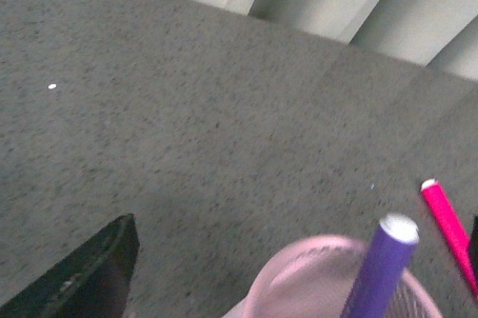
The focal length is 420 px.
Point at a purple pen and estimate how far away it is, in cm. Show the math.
Position in the image: (396, 237)
Opposite edges: (348, 299), (383, 314)
Span in the image = sqrt((383 - 348)^2 + (314 - 299)^2) = 38 px
Actual span ≈ 1.1 cm
Distance from the camera = focal length * actual span / span in the image = 420 * 1.1 / 38 = 12.2 cm
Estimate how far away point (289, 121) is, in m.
0.352
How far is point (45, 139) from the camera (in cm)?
24.5
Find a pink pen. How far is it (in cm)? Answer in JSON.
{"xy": [457, 238], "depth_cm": 34.3}
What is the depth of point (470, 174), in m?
0.433
